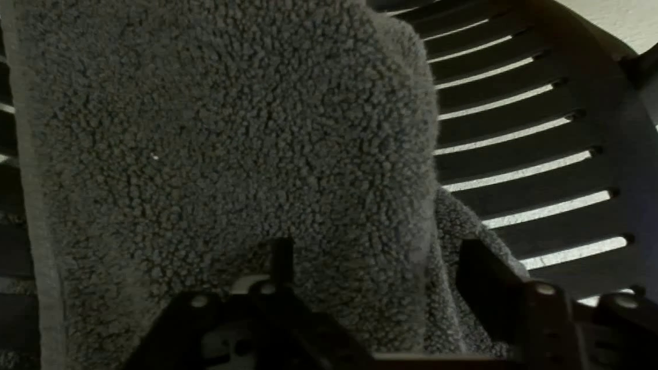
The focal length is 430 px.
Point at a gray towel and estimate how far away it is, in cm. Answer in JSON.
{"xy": [222, 145], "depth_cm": 16.3}
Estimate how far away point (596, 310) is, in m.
0.12
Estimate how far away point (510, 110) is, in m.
0.26
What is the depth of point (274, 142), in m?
0.16
